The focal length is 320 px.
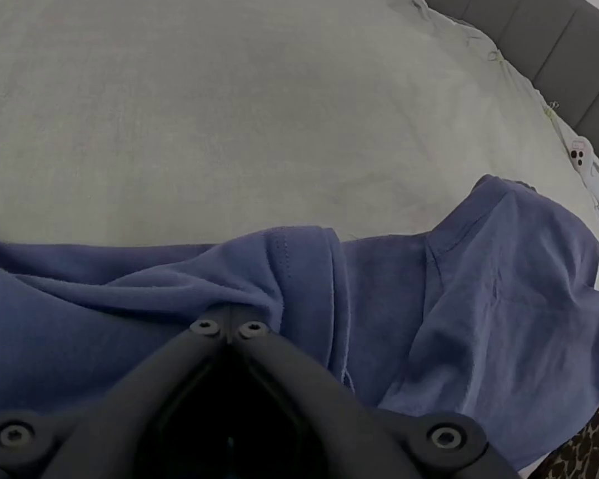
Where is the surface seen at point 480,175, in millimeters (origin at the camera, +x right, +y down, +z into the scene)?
(186, -54, 288)

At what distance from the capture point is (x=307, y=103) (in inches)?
9.36

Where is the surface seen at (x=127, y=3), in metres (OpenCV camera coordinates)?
(-0.179, -0.252, 0.235)

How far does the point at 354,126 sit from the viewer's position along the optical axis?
0.244 metres

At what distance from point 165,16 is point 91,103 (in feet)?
0.547

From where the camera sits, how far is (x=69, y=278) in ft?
0.341

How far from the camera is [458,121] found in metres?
0.332

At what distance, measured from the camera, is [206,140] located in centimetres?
17.7

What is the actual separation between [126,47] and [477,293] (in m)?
0.291

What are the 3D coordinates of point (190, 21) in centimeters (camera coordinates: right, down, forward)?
(-10.3, -21.7, 24.9)

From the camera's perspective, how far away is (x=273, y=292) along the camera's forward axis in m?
0.116

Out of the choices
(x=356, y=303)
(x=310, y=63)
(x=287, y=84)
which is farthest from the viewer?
(x=310, y=63)

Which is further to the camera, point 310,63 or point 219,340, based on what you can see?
point 310,63

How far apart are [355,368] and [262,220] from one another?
0.087 meters

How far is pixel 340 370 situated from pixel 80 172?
0.153m

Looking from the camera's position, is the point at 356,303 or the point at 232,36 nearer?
the point at 356,303

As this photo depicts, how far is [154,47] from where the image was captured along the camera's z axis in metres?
0.206

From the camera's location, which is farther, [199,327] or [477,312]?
[477,312]

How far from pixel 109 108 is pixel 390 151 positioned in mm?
212

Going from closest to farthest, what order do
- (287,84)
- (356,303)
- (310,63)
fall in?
(356,303)
(287,84)
(310,63)

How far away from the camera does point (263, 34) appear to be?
0.924 ft

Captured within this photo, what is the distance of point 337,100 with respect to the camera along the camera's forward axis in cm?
25.5

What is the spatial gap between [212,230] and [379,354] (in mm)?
98
